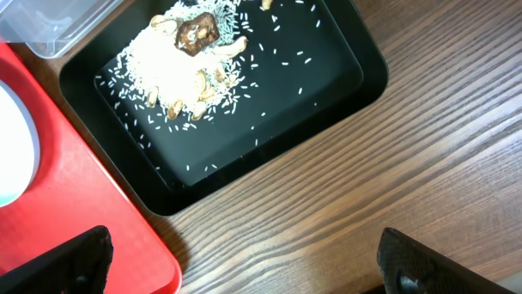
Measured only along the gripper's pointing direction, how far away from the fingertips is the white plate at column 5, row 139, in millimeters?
238
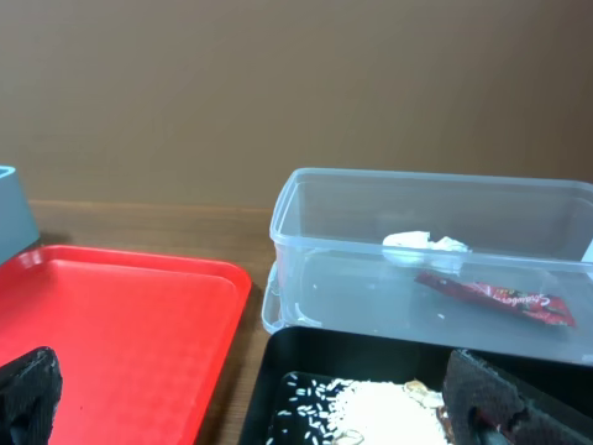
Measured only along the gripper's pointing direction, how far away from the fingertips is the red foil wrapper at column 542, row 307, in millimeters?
184
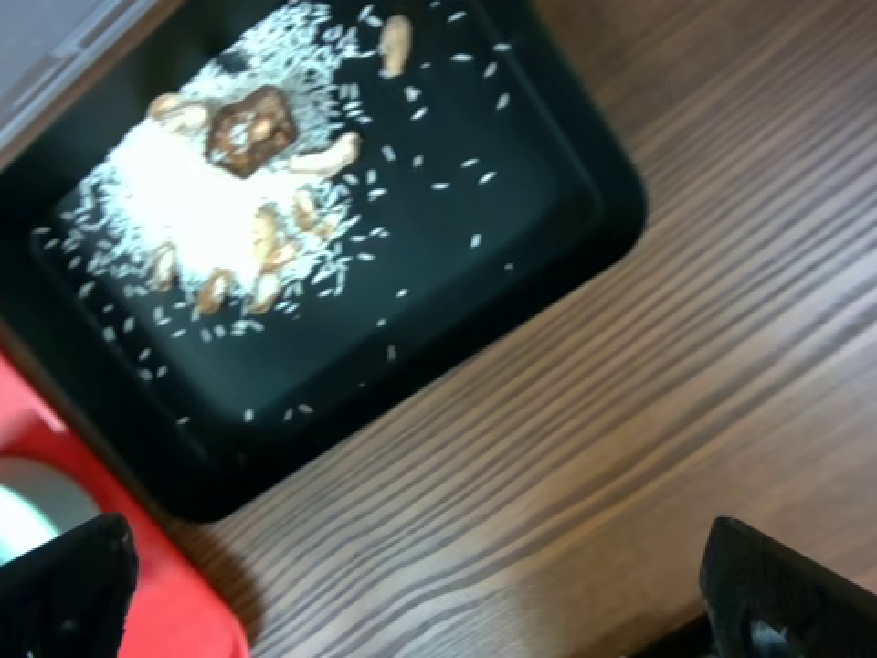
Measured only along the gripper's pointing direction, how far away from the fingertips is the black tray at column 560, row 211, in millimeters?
204
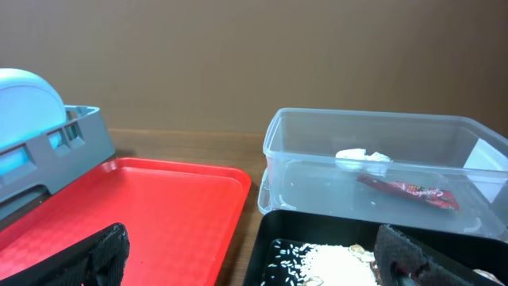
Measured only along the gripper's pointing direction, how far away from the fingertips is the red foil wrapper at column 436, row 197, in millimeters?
186
